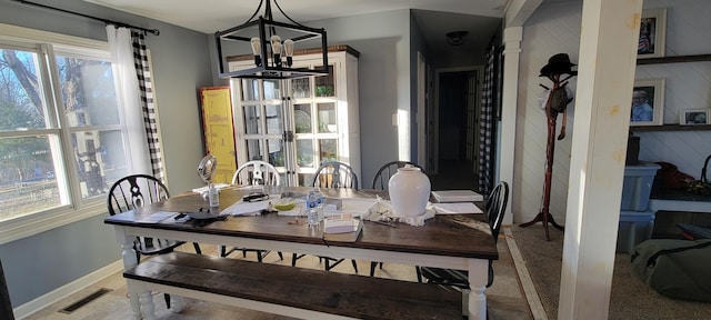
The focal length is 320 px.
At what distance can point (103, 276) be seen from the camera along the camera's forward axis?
2.71 meters

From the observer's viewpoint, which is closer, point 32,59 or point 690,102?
point 32,59

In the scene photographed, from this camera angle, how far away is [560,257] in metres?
2.68

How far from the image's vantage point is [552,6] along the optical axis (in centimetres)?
305

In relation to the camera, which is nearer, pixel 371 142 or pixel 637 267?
pixel 637 267

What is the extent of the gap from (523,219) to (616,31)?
2499 mm

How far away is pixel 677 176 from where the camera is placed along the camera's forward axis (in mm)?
2801

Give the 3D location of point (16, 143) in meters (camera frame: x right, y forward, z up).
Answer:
(-2.37, 2.26, 0.11)

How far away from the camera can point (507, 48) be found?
313cm

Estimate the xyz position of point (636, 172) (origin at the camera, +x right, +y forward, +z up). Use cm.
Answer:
(224, 257, -10)

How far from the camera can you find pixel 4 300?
2.25ft

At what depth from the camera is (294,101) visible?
318 cm

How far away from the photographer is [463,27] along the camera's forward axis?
13.3 feet

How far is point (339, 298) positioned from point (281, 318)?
2.31ft

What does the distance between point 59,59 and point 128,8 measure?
0.70 meters

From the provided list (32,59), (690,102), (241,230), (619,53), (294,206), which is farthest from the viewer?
(690,102)

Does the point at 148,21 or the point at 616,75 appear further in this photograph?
the point at 148,21

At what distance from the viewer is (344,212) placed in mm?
1831

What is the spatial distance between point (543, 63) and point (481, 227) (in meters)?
2.36

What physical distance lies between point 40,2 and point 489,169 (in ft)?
14.7

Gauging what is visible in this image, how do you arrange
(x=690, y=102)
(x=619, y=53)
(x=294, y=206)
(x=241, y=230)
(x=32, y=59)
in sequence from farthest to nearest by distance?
(x=690, y=102), (x=32, y=59), (x=294, y=206), (x=241, y=230), (x=619, y=53)

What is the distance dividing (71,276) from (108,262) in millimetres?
284

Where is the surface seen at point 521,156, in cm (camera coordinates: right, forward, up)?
(171, 331, 4)
